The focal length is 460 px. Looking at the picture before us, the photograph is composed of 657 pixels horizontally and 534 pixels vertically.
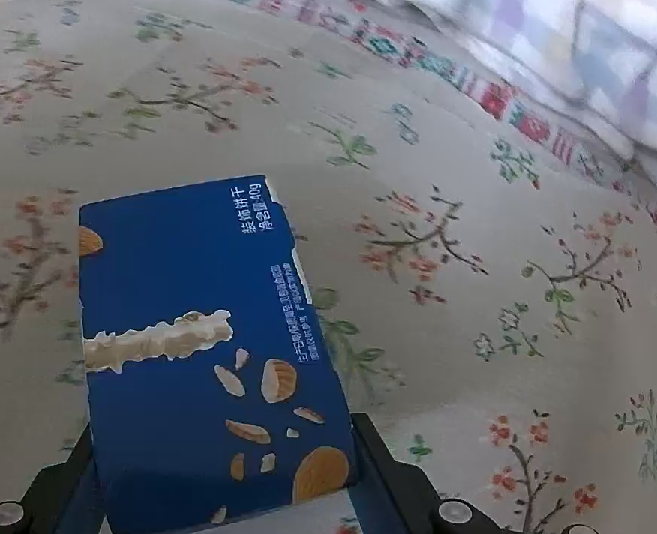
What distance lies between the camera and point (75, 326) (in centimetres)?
13.7

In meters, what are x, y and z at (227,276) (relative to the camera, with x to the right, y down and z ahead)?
(-0.026, 0.002, 0.116)

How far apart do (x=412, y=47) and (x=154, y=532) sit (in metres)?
0.254

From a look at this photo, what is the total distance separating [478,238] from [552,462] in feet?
0.312

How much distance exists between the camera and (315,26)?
0.239 meters

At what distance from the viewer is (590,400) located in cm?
16.3

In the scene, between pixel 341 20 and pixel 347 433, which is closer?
pixel 347 433

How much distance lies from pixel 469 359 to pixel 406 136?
0.106 meters

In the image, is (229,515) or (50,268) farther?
(50,268)

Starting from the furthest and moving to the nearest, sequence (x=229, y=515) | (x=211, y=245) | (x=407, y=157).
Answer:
(x=407, y=157)
(x=211, y=245)
(x=229, y=515)

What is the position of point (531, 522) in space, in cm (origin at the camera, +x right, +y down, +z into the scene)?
(7.7, 8.6, 13.6)

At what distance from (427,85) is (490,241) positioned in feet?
0.307

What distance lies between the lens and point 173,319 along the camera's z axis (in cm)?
10.7

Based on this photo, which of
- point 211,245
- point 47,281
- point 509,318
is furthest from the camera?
point 509,318

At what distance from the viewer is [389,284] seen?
0.171 metres

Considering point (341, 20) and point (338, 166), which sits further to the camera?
point (341, 20)

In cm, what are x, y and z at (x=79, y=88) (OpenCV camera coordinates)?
(-11.7, -9.1, 19.1)

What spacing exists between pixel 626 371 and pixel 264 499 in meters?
0.169

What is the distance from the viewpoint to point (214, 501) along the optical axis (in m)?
0.089

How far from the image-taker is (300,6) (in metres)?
0.242

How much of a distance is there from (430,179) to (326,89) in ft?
0.219

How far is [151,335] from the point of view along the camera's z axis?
0.339 feet

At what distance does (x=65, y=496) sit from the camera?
0.231ft
